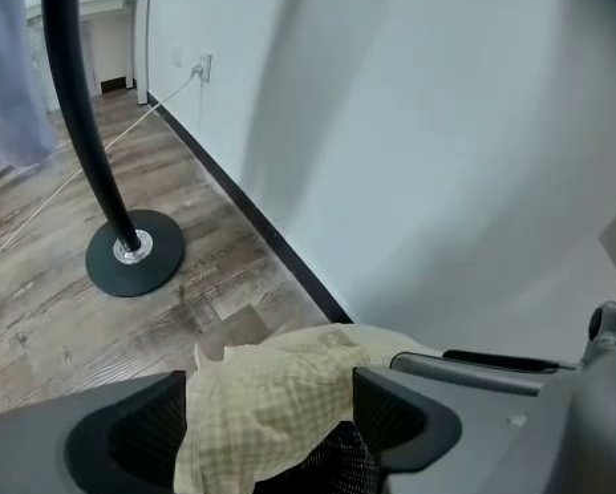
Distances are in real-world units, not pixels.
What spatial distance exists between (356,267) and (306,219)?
0.521ft

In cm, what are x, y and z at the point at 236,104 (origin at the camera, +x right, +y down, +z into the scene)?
(-17.0, -38.5, 45.8)

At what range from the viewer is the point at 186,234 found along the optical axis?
1.672ft

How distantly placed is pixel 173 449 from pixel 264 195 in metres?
0.539

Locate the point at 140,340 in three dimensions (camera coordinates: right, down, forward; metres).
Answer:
(-0.374, 0.205, 0.316)

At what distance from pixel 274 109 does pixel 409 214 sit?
0.348 metres

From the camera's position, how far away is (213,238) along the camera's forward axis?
0.537m

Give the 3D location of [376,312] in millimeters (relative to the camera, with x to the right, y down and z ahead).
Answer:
(157, 143, 431)

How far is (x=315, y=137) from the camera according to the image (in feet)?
1.224

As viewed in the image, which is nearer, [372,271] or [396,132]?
[396,132]

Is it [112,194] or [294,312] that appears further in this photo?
[294,312]

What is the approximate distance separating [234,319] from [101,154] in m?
0.444

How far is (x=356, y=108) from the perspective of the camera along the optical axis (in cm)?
30.3

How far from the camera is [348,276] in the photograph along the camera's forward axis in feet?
1.480

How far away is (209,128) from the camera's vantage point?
575 millimetres

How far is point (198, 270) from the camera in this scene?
467 mm

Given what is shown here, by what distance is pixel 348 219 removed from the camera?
1.312ft

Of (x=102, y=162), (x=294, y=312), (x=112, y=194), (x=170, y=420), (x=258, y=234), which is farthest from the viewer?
(x=258, y=234)

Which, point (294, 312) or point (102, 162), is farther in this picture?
point (294, 312)

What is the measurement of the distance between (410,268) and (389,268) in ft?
0.135

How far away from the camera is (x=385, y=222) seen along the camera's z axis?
0.352m

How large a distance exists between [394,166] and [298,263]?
0.335 meters

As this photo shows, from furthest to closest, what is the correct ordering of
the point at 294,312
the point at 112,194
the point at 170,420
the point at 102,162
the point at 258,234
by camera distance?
the point at 258,234, the point at 294,312, the point at 112,194, the point at 102,162, the point at 170,420
